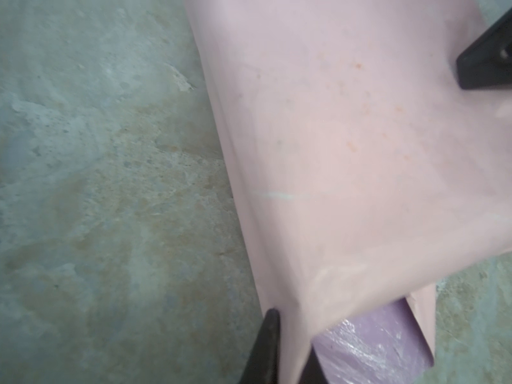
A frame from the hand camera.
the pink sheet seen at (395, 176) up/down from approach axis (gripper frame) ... up by 6.5 cm
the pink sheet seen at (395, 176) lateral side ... right
